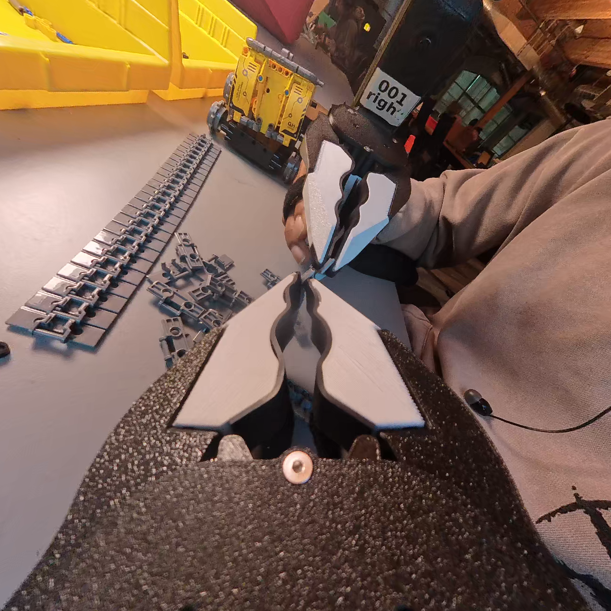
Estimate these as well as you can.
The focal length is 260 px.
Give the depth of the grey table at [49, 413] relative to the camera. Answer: Around 11.7 cm.
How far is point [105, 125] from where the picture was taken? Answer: Around 24.8 cm.
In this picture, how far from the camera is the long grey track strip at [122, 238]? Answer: Around 18.0 cm.
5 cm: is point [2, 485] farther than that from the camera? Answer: Yes.
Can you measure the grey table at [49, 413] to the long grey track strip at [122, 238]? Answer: Around 11.6 cm.
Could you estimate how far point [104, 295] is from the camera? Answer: Around 15.6 cm.
